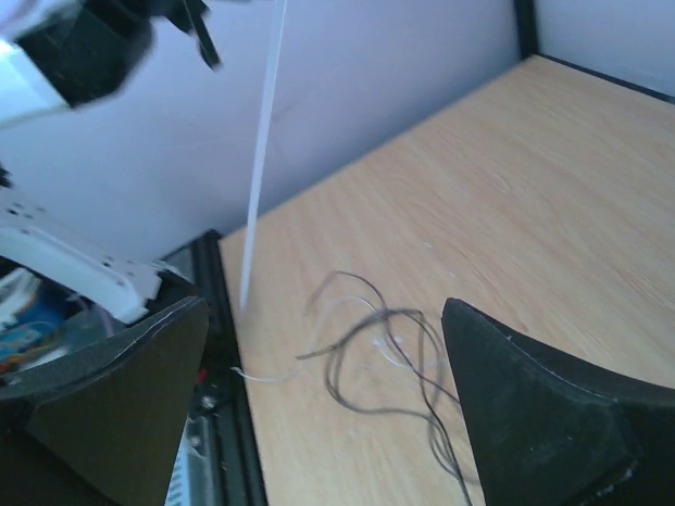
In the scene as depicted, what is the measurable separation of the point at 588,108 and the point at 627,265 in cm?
31.4

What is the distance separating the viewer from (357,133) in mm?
875

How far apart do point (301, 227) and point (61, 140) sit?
0.427 m

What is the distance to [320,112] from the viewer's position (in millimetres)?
825

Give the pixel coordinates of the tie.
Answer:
[263,147]

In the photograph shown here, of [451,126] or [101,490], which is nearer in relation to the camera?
[101,490]

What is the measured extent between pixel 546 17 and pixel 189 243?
2.675 feet

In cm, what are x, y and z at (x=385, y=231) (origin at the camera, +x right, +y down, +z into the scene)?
(7.4, -3.3, 66.4)

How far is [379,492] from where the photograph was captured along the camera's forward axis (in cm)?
41.7

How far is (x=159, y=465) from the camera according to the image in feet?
0.352

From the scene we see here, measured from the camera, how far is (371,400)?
0.486 m

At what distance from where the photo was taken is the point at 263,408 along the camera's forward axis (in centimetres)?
53.8

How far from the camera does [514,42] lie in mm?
862

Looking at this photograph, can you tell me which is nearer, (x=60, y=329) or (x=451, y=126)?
(x=451, y=126)

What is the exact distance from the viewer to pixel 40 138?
697 mm

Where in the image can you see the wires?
(391,339)

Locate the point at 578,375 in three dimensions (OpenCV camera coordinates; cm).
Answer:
(4.7, 2.4, 8.1)

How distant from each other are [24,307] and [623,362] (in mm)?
993

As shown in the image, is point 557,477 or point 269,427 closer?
point 557,477
